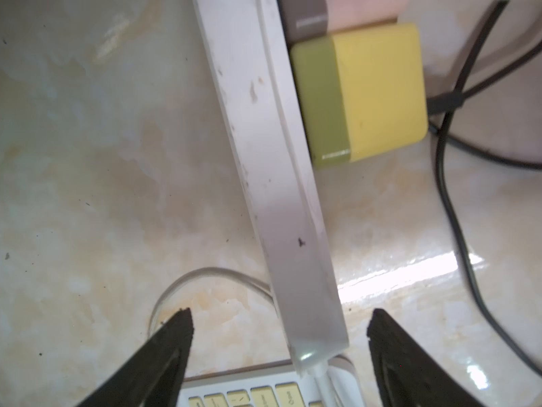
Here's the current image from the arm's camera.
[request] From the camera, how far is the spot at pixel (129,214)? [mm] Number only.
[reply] 136
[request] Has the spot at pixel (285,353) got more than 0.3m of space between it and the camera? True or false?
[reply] False.
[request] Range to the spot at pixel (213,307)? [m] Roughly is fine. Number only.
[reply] 0.14
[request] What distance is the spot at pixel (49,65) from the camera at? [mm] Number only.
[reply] 120
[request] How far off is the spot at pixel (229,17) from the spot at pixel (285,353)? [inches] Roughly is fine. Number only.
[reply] 6
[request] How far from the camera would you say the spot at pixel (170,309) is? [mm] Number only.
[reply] 148
